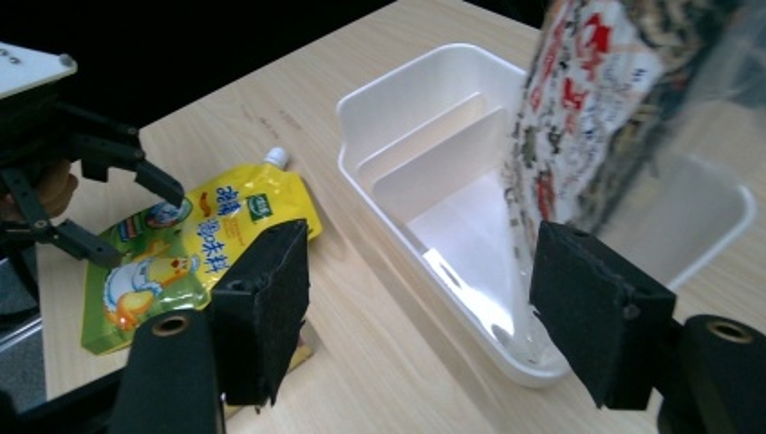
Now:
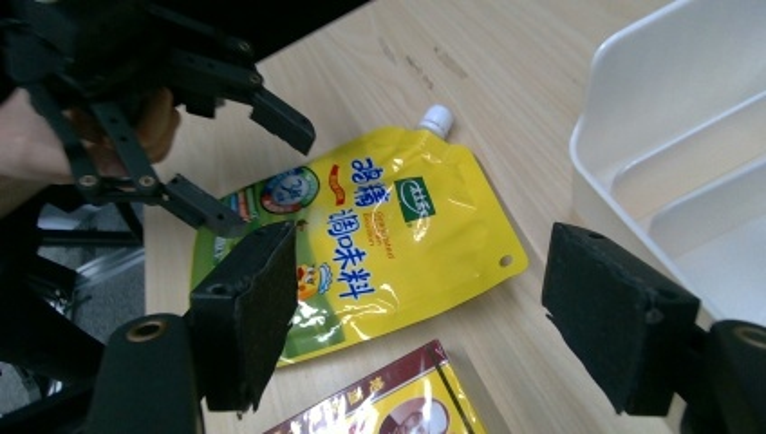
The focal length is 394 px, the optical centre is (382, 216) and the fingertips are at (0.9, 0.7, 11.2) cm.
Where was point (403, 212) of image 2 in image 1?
[251, 216]
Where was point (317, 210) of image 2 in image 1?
[189, 222]
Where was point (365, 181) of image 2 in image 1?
[226, 201]
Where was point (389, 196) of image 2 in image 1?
[242, 207]
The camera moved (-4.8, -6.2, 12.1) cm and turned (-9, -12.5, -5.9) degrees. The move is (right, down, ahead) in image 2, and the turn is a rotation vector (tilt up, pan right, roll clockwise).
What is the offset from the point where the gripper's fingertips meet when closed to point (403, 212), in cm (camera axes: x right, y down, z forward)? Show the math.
Match in image 1: (251, 216)
Lens distortion: small
Corrected for the turn = (251, 216) rotated by (9, 12.5, 5.9) degrees = (344, 146)
Disparity in y = 146 − 212 = -66 px
Pixels from centre = 146 − 216 = -70 px
Depth = (focal length × move down − pixels from centre × move ahead) / disparity = (394 × (-6.2) − (-70) × 12.1) / (-66) = (-2442.8 − (-847)) / (-66) = -1595.8 / (-66) = 24.2 cm
Right of the camera = (x − centre x) × depth / focal length = (403 − 382) × 24.2 / 394 = 1.3 cm
Down from the camera = (y − centre y) × depth / focal length = (212 − 216) × 24.2 / 394 = -0.2 cm
Offset = (right, down, depth) − fingertips = (1.3, -0.2, 24.2) − (0.9, 0.7, 11.2) = (0.4, -0.9, 13.0) cm
Between the fingers? no
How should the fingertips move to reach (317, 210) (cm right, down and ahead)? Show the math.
Match in image 1: (189, 222)
Lens distortion: small
Corrected for the turn = (189, 222) rotated by (9, 12.5, 5.9) degrees = (288, 147)
Disparity in y = 147 − 210 = -63 px
Pixels from centre = 147 − 216 = -69 px
Depth = (focal length × move down − pixels from centre × move ahead) / disparity = (394 × (-6.2) − (-69) × 12.1) / (-63) = (-2442.8 − (-834.9)) / (-63) = -1607.9 / (-63) = 25.5 cm
Right of the camera = (x − centre x) × depth / focal length = (317 − 382) × 25.5 / 394 = -4.2 cm
Down from the camera = (y − centre y) × depth / focal length = (210 − 216) × 25.5 / 394 = -0.4 cm
Offset = (right, down, depth) − fingertips = (-4.2, -0.4, 25.5) − (0.9, 0.7, 11.2) = (-5.1, -1.1, 14.3) cm
Between the fingers? no
